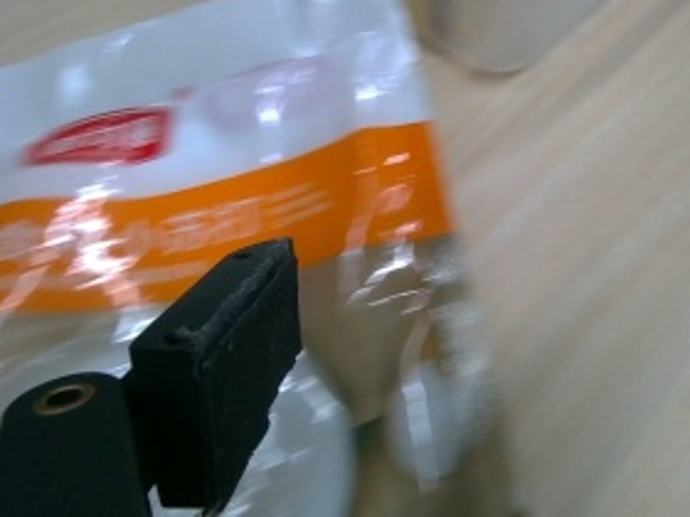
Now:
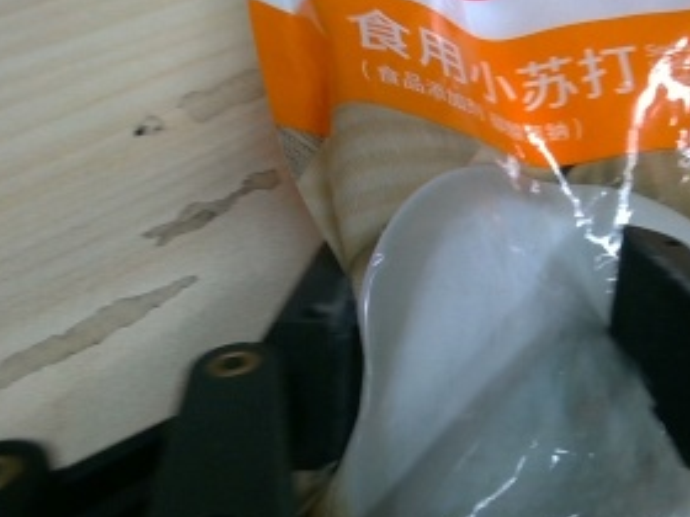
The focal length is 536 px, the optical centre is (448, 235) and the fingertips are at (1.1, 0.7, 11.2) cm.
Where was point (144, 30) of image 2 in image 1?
out of view
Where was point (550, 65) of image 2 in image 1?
[190, 216]
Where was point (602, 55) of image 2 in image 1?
[233, 206]
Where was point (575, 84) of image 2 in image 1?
[206, 233]
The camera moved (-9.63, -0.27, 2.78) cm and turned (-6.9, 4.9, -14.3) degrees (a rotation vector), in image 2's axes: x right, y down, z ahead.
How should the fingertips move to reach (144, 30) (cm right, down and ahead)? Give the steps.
Same point in image 1: out of view, so can't triangulate
Estimated depth ≈ 12.4 cm
Right of the camera = (x - centre x) × depth / focal length = (144 - 448) × 12.4 / 536 = -7.0 cm
Down from the camera = (y - centre y) × depth / focal length = (30 - 235) × 12.4 / 536 = -4.7 cm
From the fingertips = (right, down, depth) - fingertips = (-7.0, -4.7, 12.4) - (1.1, 0.7, 11.2) = (-8.1, -5.4, 1.2) cm
Would the fingertips close on that exact spot? no
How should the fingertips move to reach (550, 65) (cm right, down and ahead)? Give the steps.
Same point in image 1: (190, 216)
Lens distortion: small
Without the rotation = (190, 216) rotated by (6.9, -4.9, 14.3) degrees = (148, 75)
Parallax in x = 148 - 550 = -402 px
Pixels from centre = 148 - 448 = -300 px
Depth = (focal length × move right - pixels from centre × move ahead) / parallax = (536 × (-9.63) - (-300) × 2.78) / (-402) = (-5161.68 - (-834)) / (-402) = -4327.68 / (-402) = 10.8 cm
Right of the camera = (x - centre x) × depth / focal length = (550 - 448) × 10.8 / 536 = 2.1 cm
Down from the camera = (y - centre y) × depth / focal length = (65 - 235) × 10.8 / 536 = -3.4 cm
From the fingertips = (right, down, depth) - fingertips = (2.1, -3.4, 10.8) - (1.1, 0.7, 11.2) = (1.0, -4.1, -0.4) cm
Would the fingertips close on that exact spot? no
